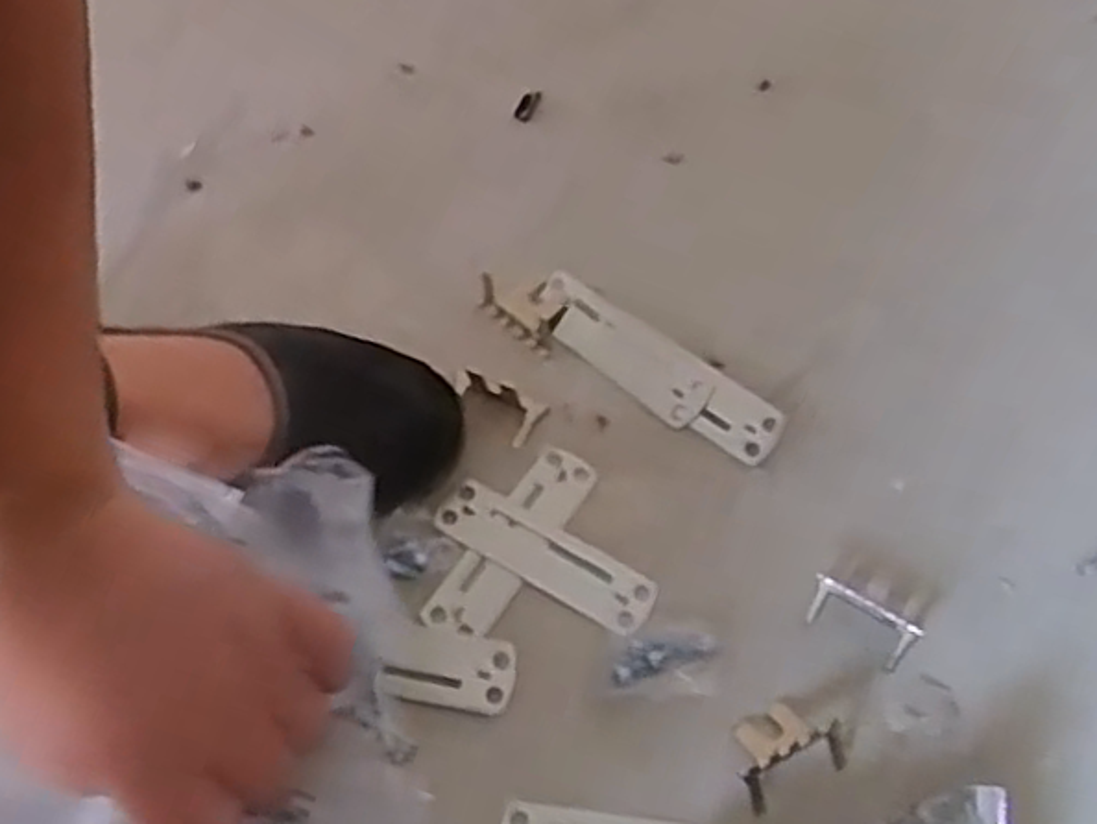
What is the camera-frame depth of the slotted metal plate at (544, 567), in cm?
47.4
